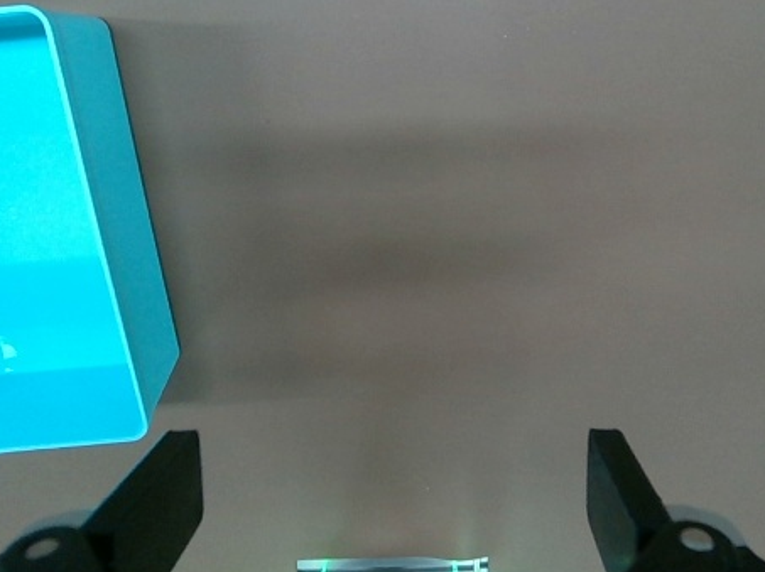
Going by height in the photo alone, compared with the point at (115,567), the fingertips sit higher.
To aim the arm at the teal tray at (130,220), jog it 23 cm to the left and 1 cm up.
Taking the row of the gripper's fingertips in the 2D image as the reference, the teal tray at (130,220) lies above it.
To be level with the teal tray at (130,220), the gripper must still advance 35 cm.
